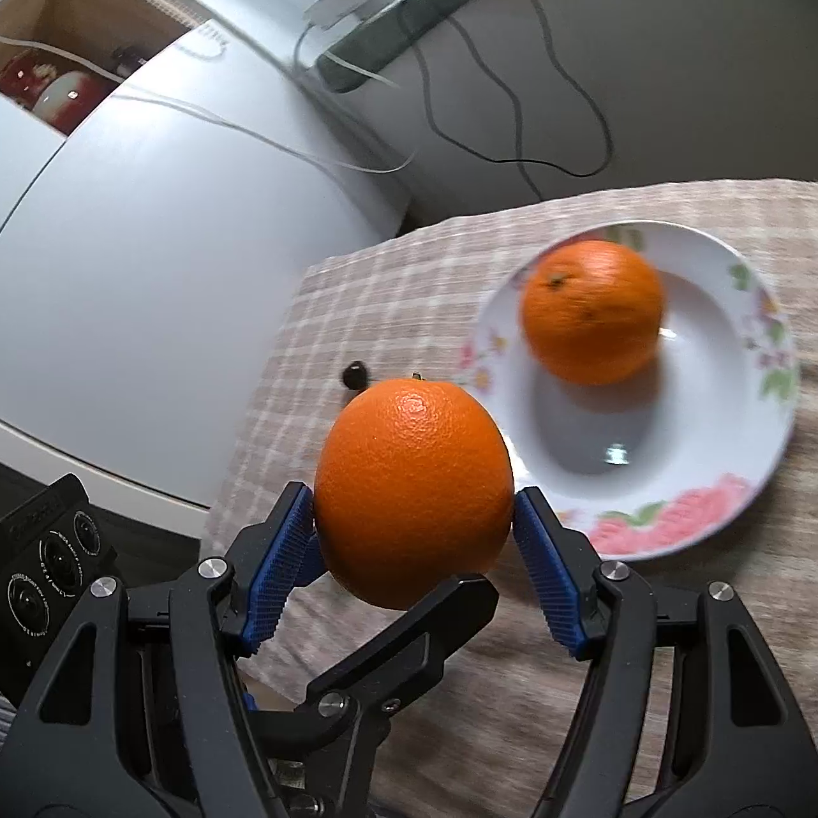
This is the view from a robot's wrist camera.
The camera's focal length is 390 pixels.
the orange span across: 0.060 metres.
the flowered plate at (694, 519) to the orange at (413, 487) dist: 0.112 metres.
